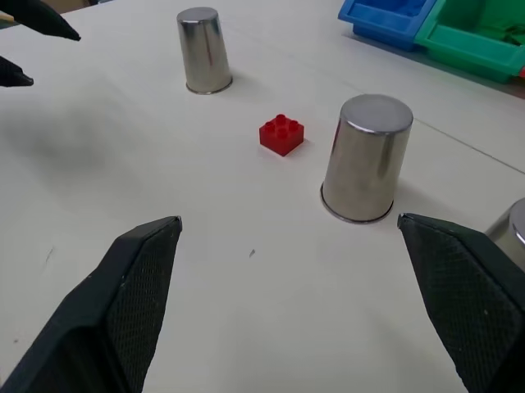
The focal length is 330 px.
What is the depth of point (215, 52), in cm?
37.2
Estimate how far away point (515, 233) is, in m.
0.157
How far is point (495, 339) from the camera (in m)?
0.062
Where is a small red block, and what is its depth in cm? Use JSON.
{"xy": [281, 134], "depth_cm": 31.4}
